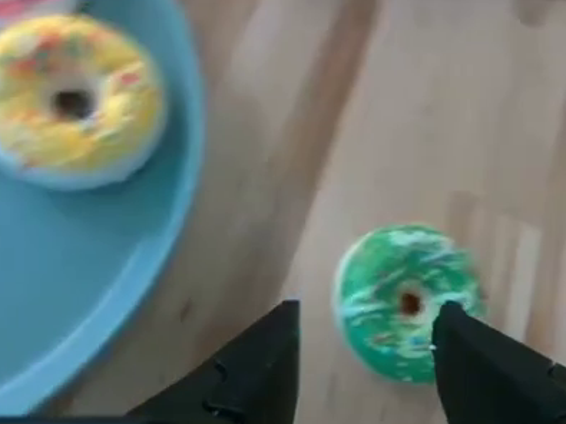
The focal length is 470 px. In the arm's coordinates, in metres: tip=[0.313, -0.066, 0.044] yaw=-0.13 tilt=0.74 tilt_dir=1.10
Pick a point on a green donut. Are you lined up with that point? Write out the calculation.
Green donut: at (407, 300)
Going straight down, the gripper lands at: (343, 340)
Offset right in the picture ≈ 0.020 m
Offset up in the picture ≈ 0.013 m
Picture right, in the arm's axes = (cos(yaw), sin(yaw)) = (cos(-0.13), sin(-0.13)) = (0.992, -0.130)
Picture up, in the arm's axes = (-sin(yaw), cos(yaw)) = (0.130, 0.992)
Move = offset right × picture right + offset up × picture up = 0.020 × (0.992, -0.130) + 0.013 × (0.130, 0.992) = (0.022, 0.010) m
Target = tip + move = (0.313, -0.066) + (0.022, 0.010) = (0.335, -0.056) m
Length of the move = √(0.022² + 0.010²) = 0.024 m
Lined up (within 0.02 m)? 0.024 ≥ 0.02, so no
